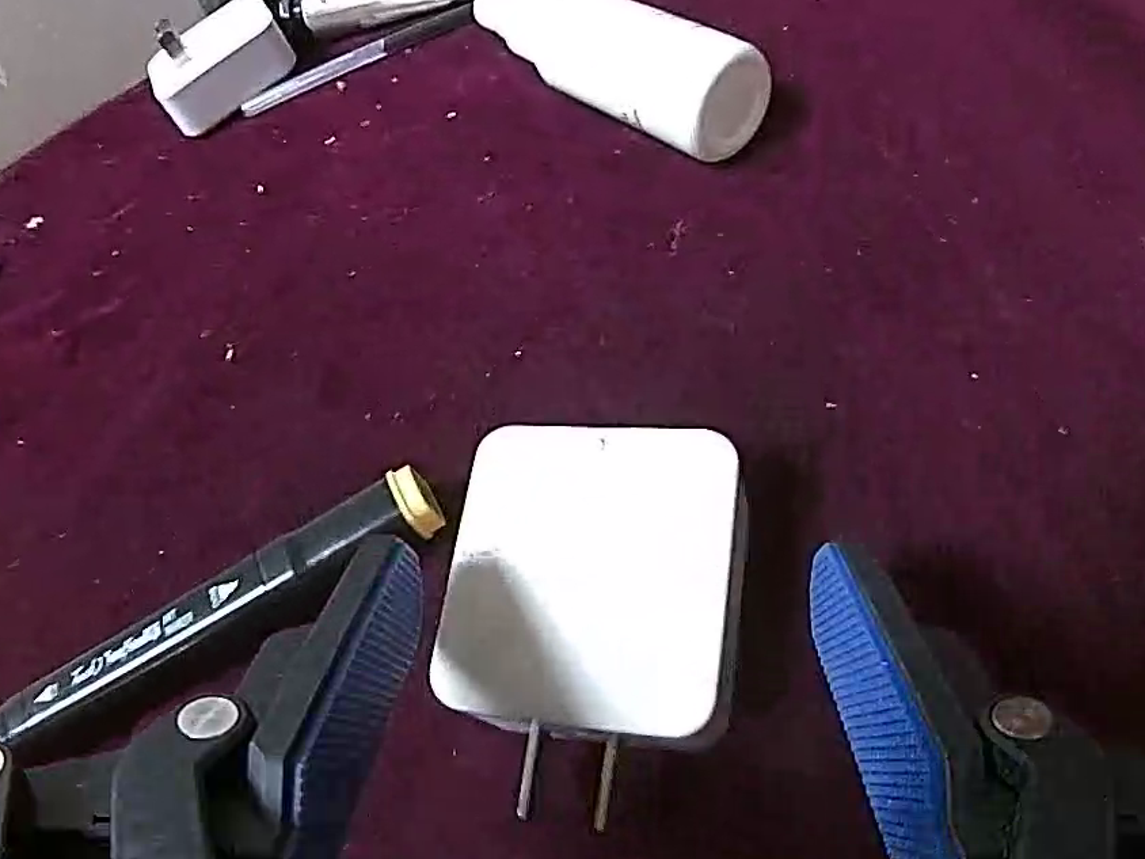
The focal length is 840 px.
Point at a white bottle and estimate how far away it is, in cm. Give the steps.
Location: (641, 69)
Edge pixels: (597, 111), (643, 4)
Size in the image = sqrt((643 - 597)**2 + (111 - 4)**2) = 116 px
True size ~ 2.9 cm
Distance from the camera = focal length * true size / size in the image = 840 * 2.9 / 116 = 21.0 cm
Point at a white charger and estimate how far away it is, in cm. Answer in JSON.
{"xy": [593, 582], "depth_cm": 12.6}
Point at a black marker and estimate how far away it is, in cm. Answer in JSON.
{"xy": [206, 623], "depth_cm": 14.6}
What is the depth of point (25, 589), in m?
0.18
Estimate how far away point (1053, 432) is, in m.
0.14
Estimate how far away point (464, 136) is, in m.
0.23
